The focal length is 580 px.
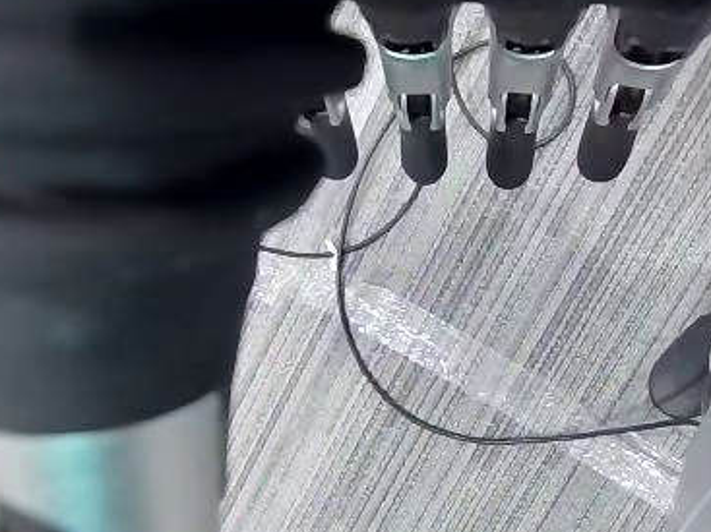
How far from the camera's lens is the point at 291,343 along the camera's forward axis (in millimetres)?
686

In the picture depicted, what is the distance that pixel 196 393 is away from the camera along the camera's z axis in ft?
0.224

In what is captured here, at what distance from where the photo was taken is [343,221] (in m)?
0.658

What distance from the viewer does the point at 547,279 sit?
0.576 m

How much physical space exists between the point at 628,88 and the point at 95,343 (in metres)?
0.122

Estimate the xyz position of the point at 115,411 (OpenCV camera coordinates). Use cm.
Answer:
(-2.5, 1.5, 6.4)

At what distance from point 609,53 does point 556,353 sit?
0.489 m

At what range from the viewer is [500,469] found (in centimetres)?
58.9

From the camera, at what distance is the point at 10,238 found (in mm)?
54

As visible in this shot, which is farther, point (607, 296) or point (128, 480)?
point (607, 296)

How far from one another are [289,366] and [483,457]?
0.242 metres

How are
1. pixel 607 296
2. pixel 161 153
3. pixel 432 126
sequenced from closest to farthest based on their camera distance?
pixel 161 153, pixel 432 126, pixel 607 296

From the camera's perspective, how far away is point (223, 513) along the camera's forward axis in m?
0.714

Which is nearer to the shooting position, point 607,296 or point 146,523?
point 146,523

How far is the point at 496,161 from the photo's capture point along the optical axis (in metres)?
0.183

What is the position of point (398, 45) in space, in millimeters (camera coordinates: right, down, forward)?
(9, -47, 127)

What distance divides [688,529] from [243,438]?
0.574 meters

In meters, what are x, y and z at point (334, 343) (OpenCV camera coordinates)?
(-0.023, 0.088, 0.665)

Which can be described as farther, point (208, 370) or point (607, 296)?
point (607, 296)

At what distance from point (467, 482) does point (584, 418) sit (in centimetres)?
14.0

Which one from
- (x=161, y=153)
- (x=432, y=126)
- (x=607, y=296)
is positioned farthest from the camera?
(x=607, y=296)

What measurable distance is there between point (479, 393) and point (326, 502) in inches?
8.67

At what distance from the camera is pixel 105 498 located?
6.6cm
